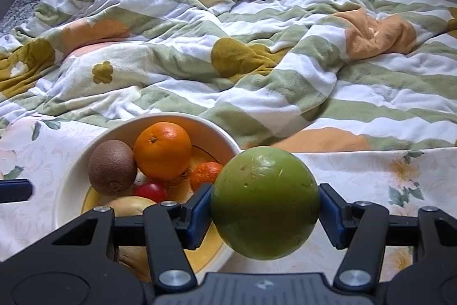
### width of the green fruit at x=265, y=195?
Approximately 4.4 cm.

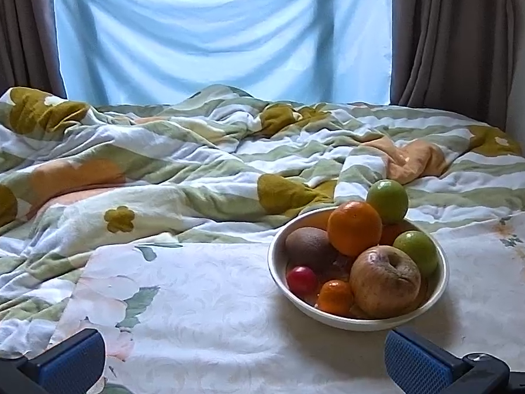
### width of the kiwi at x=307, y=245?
Approximately 5.9 cm.

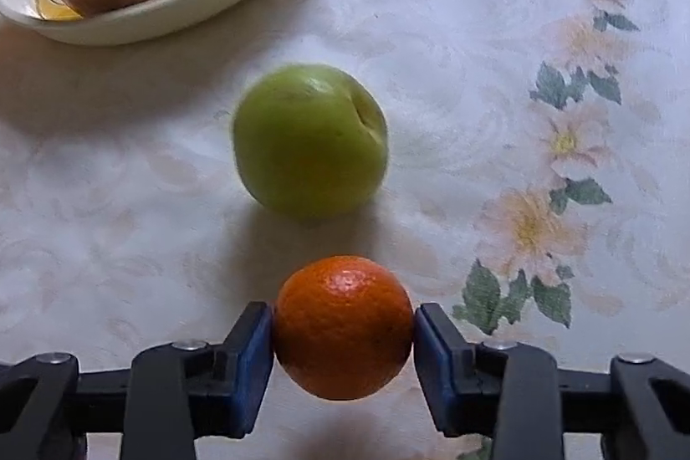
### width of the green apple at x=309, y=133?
Approximately 4.9 cm.

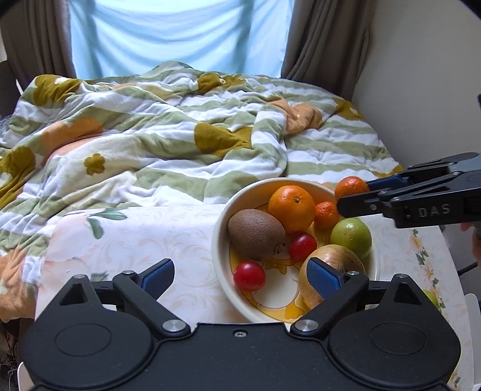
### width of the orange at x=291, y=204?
Approximately 5.5 cm.

